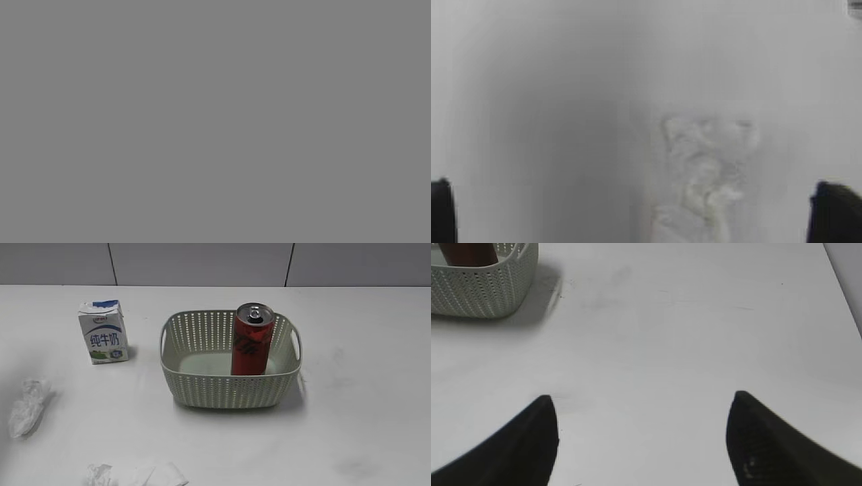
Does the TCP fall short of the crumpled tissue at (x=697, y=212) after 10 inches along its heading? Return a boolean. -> False
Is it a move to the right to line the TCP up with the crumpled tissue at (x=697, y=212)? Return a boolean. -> True
